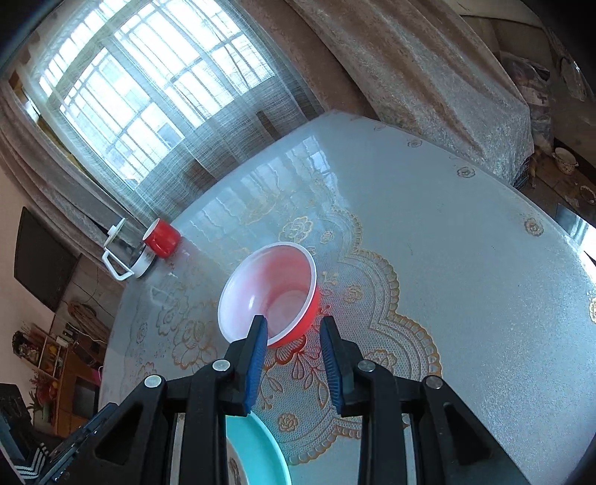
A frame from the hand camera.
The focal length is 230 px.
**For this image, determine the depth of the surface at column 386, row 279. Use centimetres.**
21 centimetres.

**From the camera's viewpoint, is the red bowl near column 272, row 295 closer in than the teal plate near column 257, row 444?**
Nope.

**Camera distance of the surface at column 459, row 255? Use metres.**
0.18 metres.

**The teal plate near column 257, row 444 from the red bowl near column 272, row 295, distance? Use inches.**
7 inches.

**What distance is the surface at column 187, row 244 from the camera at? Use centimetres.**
54 centimetres.

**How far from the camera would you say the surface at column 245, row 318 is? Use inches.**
10 inches.

